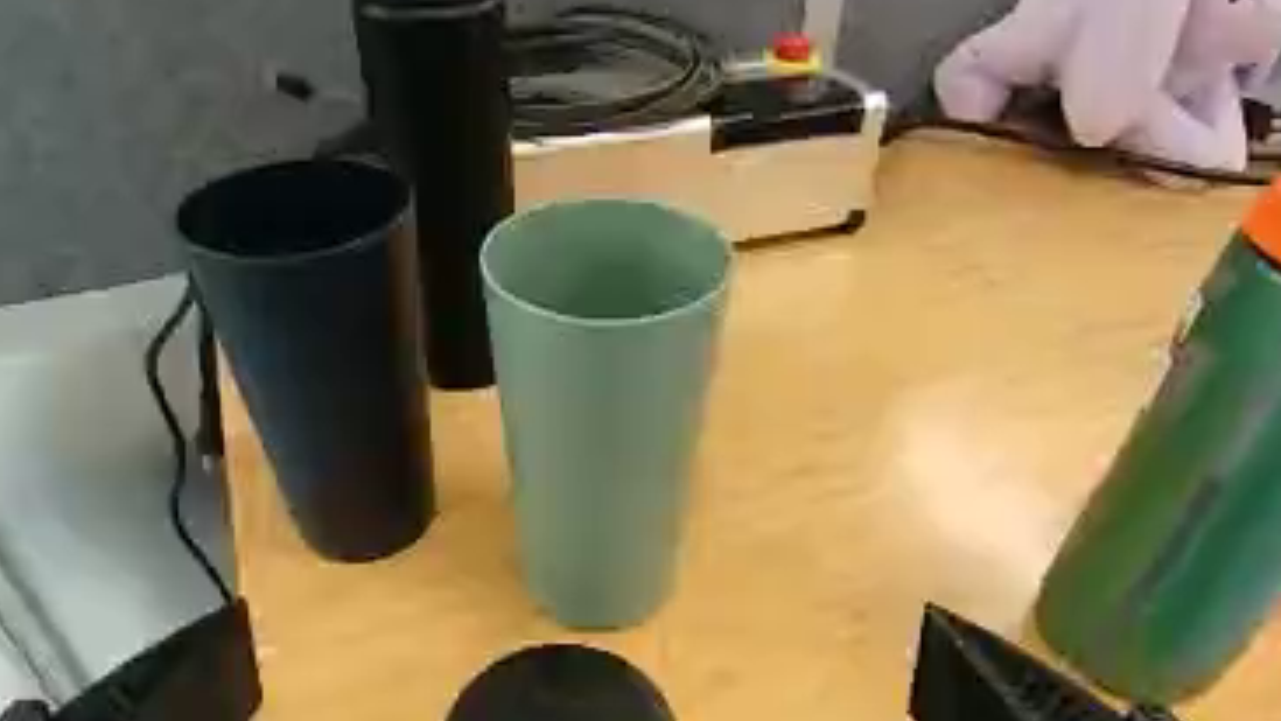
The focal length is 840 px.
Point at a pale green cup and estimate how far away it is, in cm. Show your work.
Pixel: (607, 288)
Edges: (605, 201), (605, 628)
Size in the image = 628 - 201 = 427 px
Physical size ≈ 17.9 cm
Depth = focal length × physical size / size in the image = 840 × 17.9 / 427 = 35.2 cm
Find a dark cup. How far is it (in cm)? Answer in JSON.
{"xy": [351, 313], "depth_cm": 30.8}
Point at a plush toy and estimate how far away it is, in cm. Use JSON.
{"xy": [1153, 36], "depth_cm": 64.4}
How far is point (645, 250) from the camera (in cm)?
32.9
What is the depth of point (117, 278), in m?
0.69
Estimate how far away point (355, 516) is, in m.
0.38
